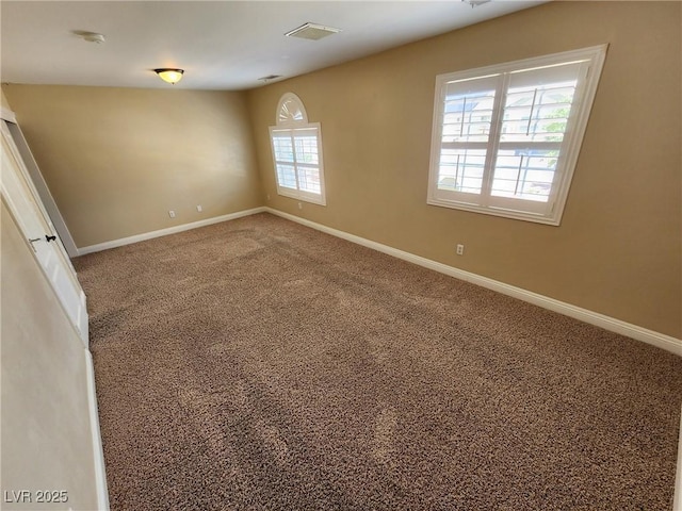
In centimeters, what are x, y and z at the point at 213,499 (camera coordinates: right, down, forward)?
(-62, 119, 137)

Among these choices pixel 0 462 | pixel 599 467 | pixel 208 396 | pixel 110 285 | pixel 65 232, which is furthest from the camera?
pixel 65 232

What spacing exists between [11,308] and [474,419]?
2.33 meters

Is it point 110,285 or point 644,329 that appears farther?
point 110,285

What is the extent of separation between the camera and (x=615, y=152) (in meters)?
1.98

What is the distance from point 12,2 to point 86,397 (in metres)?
2.27

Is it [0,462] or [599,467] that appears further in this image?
[599,467]

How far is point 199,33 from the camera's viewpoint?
2.20 meters

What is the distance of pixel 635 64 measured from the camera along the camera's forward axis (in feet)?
5.89

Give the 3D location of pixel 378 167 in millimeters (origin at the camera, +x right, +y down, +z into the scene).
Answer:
(485, -1126, 3605)

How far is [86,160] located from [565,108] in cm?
581

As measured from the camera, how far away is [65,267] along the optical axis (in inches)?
107

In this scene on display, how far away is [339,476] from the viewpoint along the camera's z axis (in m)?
1.43

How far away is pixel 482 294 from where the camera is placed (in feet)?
9.52

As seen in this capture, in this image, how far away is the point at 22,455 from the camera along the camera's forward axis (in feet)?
2.91

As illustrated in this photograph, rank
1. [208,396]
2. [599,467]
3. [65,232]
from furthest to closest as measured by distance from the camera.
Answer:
[65,232] > [208,396] > [599,467]

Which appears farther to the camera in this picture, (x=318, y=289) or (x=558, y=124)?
(x=318, y=289)

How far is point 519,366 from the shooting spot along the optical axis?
203cm

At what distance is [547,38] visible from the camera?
2.06m

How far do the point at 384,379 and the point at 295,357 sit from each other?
70 cm

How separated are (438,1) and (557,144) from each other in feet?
4.45

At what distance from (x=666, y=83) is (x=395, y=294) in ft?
7.84

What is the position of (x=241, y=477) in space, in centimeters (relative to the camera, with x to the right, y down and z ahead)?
(-51, 114, 145)
